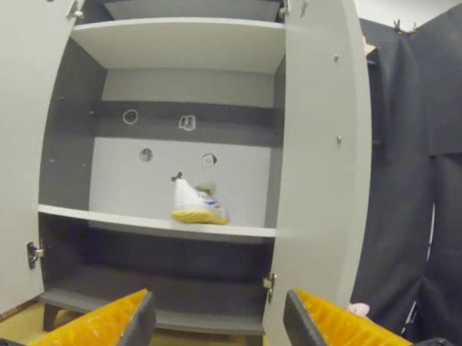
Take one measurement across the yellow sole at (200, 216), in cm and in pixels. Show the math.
Actual size ≈ 8.6 cm
Edge pixels: (171, 215), (222, 217)
Size in pixels = √((222 − 171)² + (217 − 215)²) = 51 px
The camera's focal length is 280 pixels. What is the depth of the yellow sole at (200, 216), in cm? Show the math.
Depth = focal length × actual size / size in pixels = 280 × 8.6 / 51 = 47.2 cm
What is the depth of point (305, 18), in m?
0.33
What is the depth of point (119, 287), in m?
0.57
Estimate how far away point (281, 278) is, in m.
0.40
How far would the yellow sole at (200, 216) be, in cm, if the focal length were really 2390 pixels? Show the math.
Depth = focal length × actual size / size in pixels = 2390 × 8.6 / 51 = 403.0 cm
